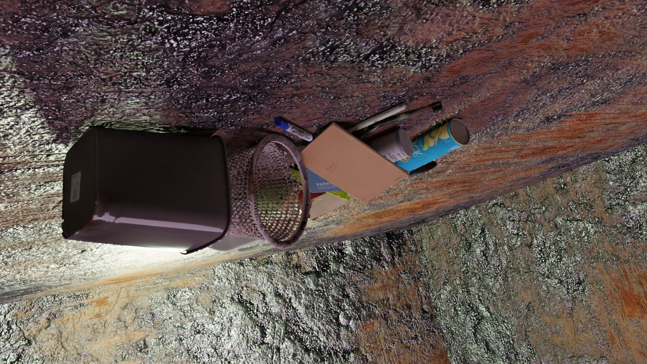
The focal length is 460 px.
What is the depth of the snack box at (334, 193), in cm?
118.5
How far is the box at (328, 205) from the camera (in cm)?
128.2
